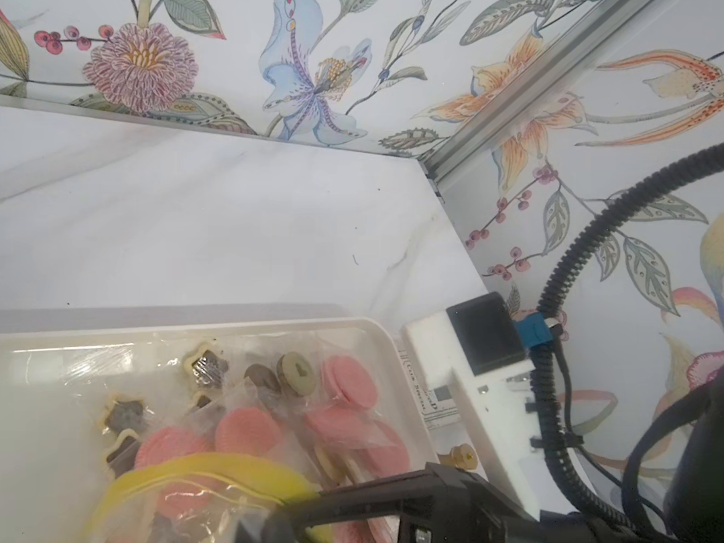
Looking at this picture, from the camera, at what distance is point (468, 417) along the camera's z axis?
212mm

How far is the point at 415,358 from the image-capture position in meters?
0.219

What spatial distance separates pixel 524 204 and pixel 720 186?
18.7 cm

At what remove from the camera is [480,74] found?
1.927 feet

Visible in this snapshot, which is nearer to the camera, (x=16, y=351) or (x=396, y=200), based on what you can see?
(x=16, y=351)

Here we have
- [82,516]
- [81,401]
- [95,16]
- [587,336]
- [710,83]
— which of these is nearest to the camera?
[82,516]

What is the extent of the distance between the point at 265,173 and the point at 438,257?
0.237m

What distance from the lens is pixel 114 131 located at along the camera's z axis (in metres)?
0.329

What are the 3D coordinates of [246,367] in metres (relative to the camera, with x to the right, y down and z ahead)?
(-0.079, 0.060, 0.293)

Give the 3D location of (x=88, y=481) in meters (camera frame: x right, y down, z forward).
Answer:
(-0.139, 0.101, 0.203)

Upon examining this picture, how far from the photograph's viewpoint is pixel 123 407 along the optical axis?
22.9 centimetres

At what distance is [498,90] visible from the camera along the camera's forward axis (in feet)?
2.098

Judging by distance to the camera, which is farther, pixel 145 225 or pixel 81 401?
pixel 145 225

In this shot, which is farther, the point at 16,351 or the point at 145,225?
the point at 145,225

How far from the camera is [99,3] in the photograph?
284 millimetres

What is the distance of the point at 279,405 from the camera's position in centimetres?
28.8

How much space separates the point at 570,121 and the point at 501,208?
124 millimetres

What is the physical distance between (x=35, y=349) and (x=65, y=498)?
0.074 meters

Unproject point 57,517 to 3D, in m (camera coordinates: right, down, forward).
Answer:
(-0.146, 0.111, 0.188)

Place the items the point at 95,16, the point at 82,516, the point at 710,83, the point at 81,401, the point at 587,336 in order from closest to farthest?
the point at 82,516 < the point at 81,401 < the point at 95,16 < the point at 710,83 < the point at 587,336

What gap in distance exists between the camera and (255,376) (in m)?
0.290

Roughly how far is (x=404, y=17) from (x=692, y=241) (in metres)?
0.376

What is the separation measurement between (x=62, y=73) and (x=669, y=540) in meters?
0.433
